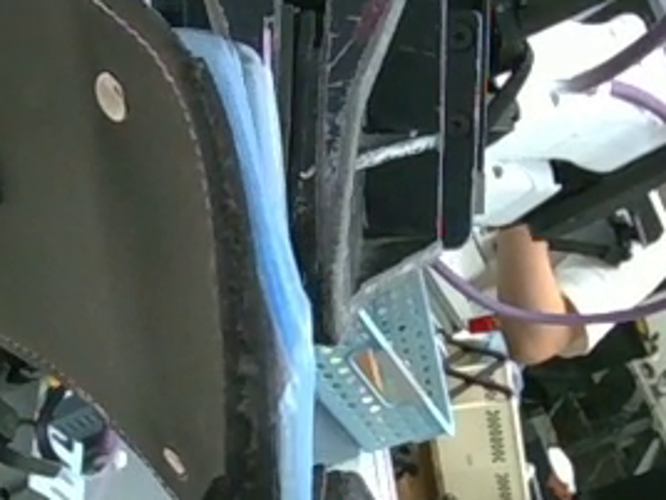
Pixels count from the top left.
How far from the camera would you say point <3, 394> is?
=> 479 mm
Tell me if point <334, 259> is nearer to the camera than 300 mm. Answer yes or no.
=> yes
Please compute the straight-line distance between point <277, 466> and point <411, 148>.
=> 118 mm
Estimate the distance between the camera and point <448, 128>.
=> 230 mm
What depth does the camera see point <652, 439> at?
=> 5223 mm
From this vantage point, how far off is point <383, 31>?
=> 190 mm
Need to know how much deeper point <411, 148> is than point <277, 466>.
=> 108 mm
How far is it from point <383, 31> over to point <448, 128>?
=> 45 mm
